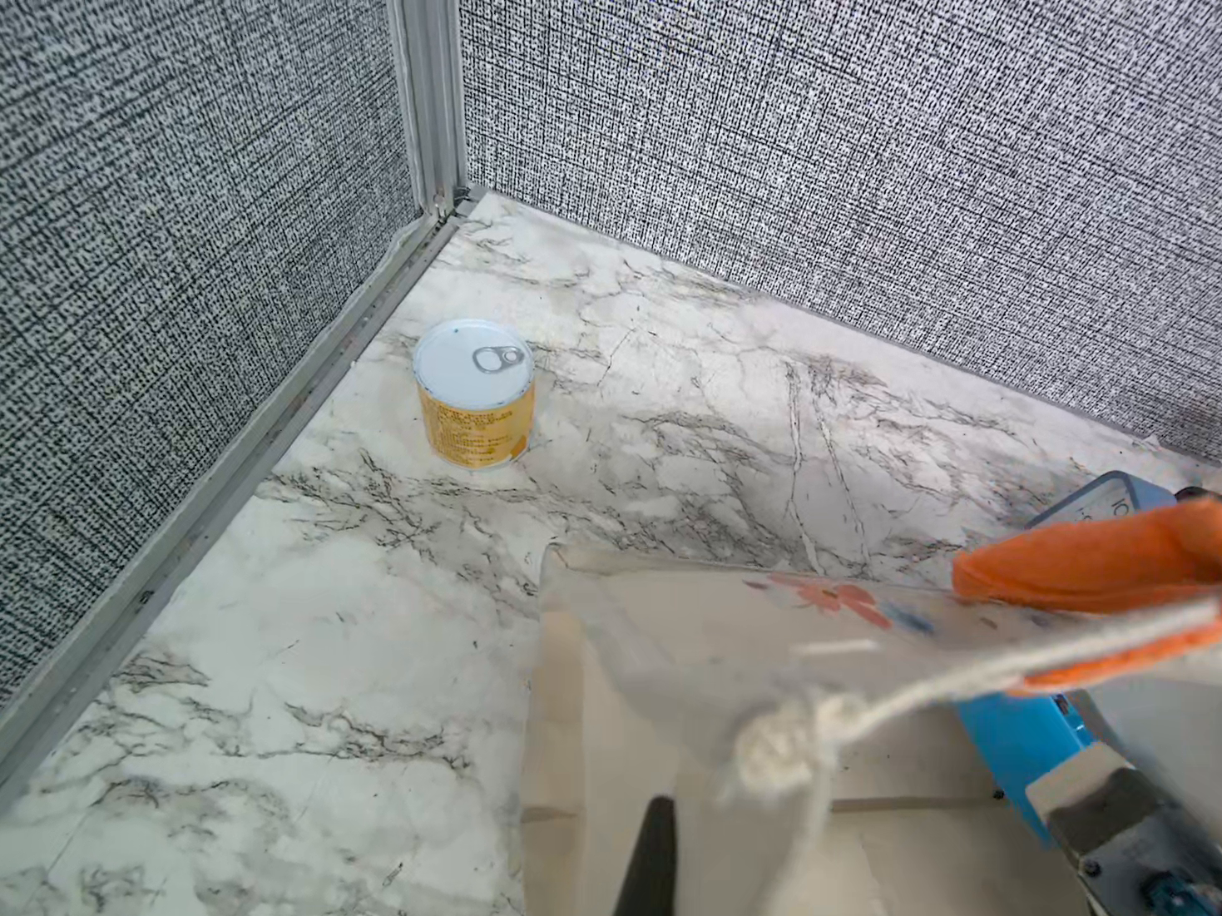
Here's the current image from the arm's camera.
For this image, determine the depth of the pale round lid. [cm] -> I'd say 36.1 centimeters.
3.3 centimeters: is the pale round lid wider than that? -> yes
